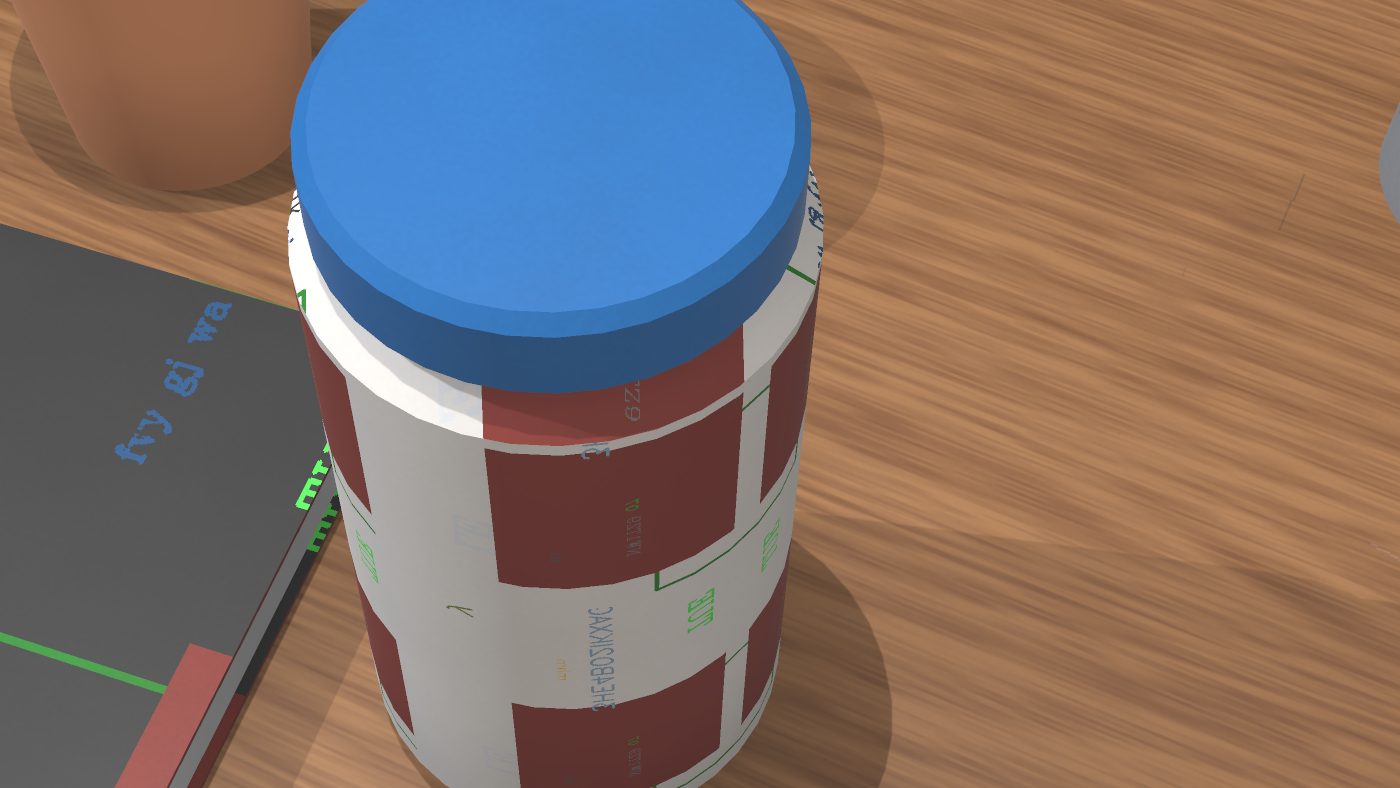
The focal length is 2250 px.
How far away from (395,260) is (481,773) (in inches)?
4.64

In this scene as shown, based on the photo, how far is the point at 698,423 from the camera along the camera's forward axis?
10.50 inches

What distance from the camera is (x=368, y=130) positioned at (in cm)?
26.1

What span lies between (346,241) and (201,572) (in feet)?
0.425

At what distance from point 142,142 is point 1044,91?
0.577ft

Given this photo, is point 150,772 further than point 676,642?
Yes

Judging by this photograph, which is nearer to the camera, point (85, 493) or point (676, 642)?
point (676, 642)

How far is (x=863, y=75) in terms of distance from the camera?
0.451 m

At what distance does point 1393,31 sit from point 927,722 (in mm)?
188

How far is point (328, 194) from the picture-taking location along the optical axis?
0.840 feet

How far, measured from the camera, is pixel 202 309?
0.396m

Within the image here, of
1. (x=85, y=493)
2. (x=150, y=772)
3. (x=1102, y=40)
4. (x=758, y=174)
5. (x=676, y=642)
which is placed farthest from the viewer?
(x=1102, y=40)

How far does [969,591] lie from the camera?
15.15 inches

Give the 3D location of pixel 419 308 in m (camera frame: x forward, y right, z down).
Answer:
(0.249, -0.031, -0.009)

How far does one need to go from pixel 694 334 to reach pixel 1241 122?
223 mm

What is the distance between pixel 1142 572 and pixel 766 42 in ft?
0.506

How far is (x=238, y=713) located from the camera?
0.369 m

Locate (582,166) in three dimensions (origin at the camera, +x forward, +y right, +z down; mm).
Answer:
(259, -14, -26)

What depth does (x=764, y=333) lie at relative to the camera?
0.881 ft

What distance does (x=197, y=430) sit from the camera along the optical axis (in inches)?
15.04

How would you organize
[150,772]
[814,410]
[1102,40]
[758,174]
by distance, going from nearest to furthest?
[758,174]
[150,772]
[814,410]
[1102,40]

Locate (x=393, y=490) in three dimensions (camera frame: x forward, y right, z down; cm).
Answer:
(28.3, -3.9, 1.2)
